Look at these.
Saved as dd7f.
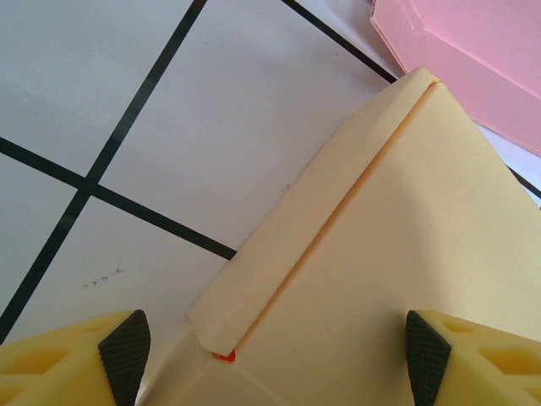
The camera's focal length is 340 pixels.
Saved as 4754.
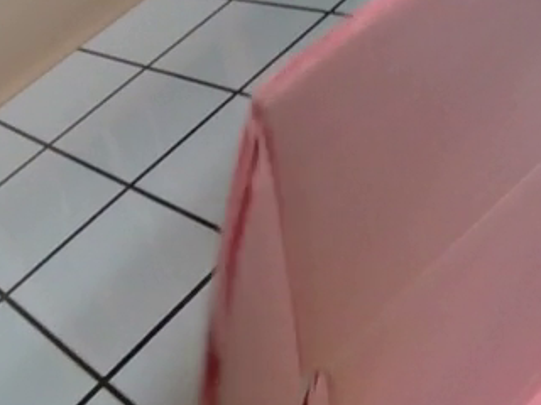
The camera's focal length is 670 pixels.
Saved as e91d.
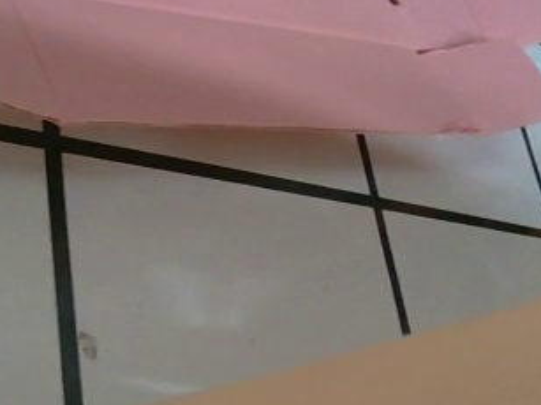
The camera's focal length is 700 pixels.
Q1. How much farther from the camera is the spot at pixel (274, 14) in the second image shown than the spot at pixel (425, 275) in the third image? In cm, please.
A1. 30.5

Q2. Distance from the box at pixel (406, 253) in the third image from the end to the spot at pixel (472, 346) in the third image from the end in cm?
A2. 3.0

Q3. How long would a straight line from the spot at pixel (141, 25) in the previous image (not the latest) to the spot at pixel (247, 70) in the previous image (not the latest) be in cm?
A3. 15.1

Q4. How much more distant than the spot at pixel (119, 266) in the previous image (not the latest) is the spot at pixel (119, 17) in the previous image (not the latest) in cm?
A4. 23.8

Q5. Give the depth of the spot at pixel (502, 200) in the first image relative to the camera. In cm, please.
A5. 10.9

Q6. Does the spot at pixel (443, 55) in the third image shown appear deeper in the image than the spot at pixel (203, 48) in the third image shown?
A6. yep

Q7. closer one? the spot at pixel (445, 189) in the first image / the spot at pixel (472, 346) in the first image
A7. spot at pixel (472, 346) in the first image

